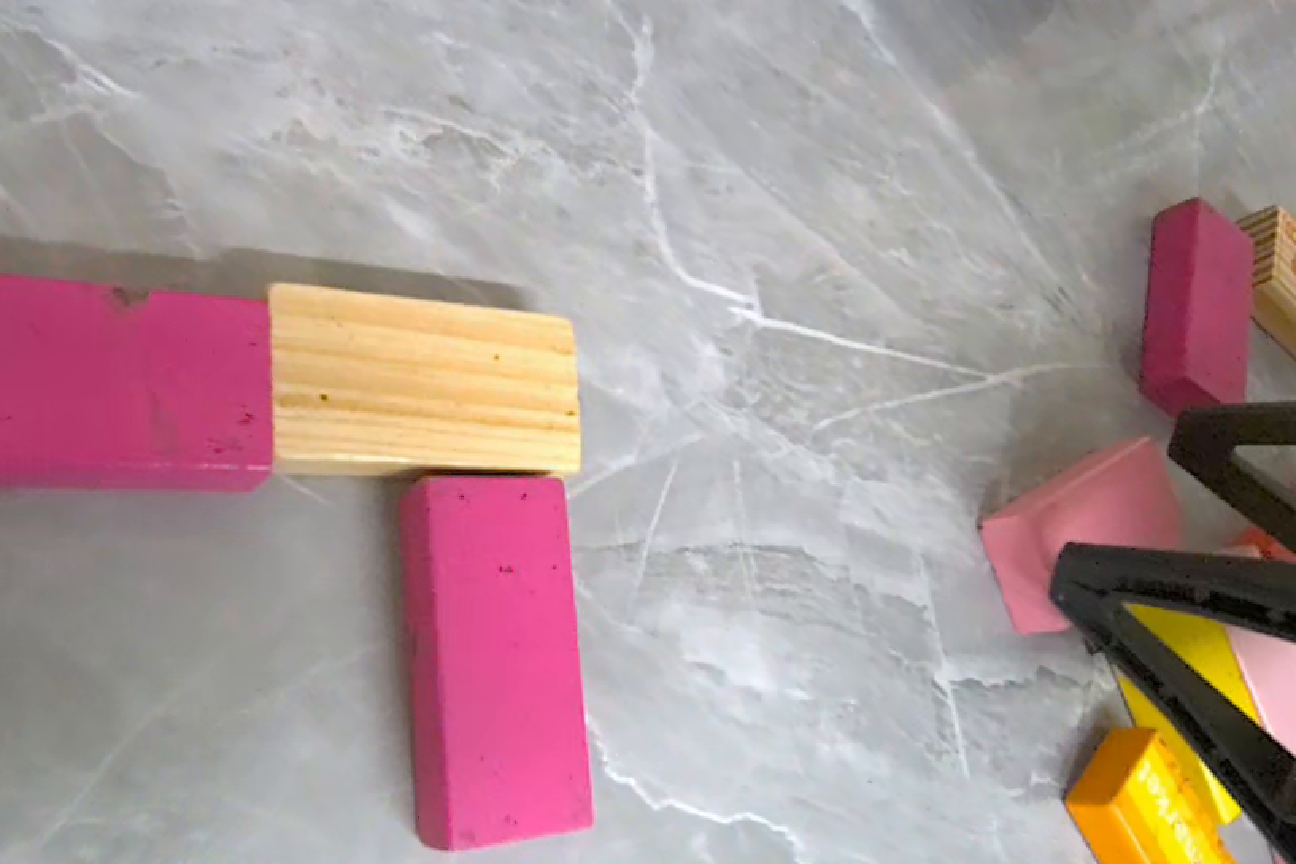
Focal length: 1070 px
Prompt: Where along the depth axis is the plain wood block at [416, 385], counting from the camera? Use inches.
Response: 7.5in

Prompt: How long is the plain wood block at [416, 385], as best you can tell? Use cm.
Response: 5.8cm

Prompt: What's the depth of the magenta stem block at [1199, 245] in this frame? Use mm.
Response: 321mm

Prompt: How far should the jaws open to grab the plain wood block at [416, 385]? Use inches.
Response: 1.1in

